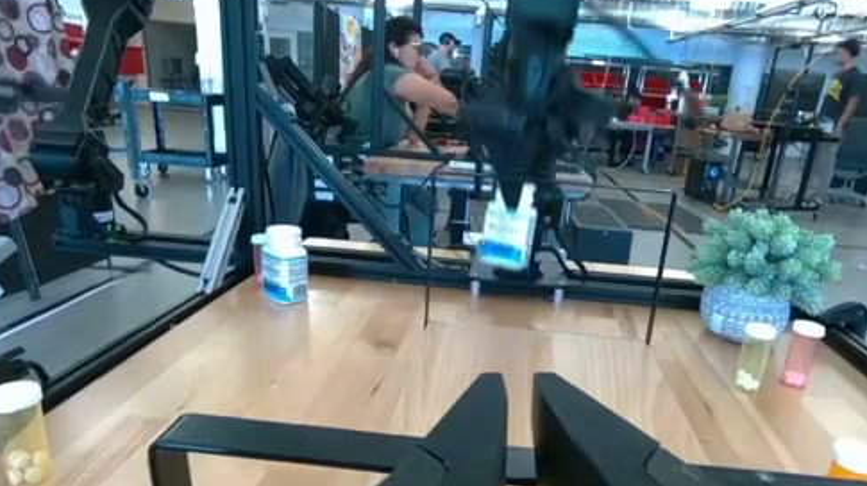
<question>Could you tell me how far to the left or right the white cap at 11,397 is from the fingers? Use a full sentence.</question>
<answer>Laterally, the white cap at 11,397 lies away from the gripper tips by 27.8 centimeters left.</answer>
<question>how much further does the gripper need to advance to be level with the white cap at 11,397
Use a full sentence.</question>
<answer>The white cap at 11,397 lies ahead of the gripper tips, along the gripper axis, by 19.9 centimeters.</answer>
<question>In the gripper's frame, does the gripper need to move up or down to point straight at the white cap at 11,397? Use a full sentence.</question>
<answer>For pointing at the white cap at 11,397, the required vertical shift in the gripper frame is down.</answer>
